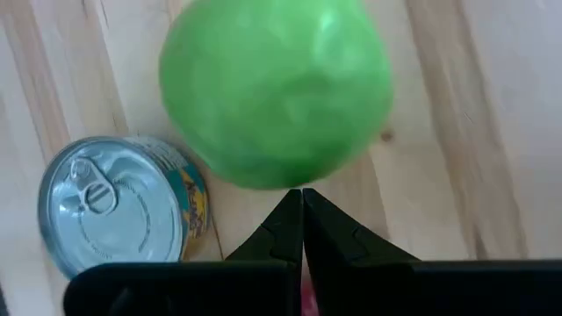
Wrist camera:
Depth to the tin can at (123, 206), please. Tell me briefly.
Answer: Somewhere near 5.7 inches.
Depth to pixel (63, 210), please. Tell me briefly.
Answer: Somewhere near 5.9 inches.
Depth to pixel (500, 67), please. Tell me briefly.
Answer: Somewhere near 5.0 inches.
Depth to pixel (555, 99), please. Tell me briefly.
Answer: Somewhere near 4.9 inches.
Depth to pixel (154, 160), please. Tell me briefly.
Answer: Somewhere near 5.5 inches.
